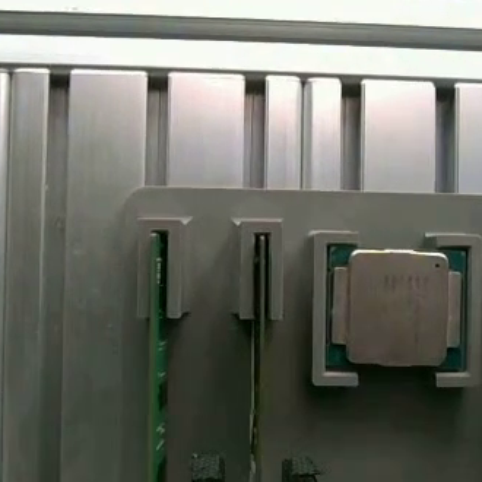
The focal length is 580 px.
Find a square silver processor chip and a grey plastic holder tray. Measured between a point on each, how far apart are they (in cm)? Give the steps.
Square silver processor chip: at (396, 288), depth ≈ 21.4 cm
Grey plastic holder tray: at (417, 454), depth ≈ 22.8 cm
Difference across the image ≈ 6.8 cm
Depth difference = 22.8 − 21.4 = 1.4 cm
Straight-line distance = √(difference across the image² + depth difference²) = √(6.8² + 1.4²) = 6.9 cm
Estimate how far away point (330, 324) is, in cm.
21.7
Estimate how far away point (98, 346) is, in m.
0.228
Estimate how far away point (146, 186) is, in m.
0.234
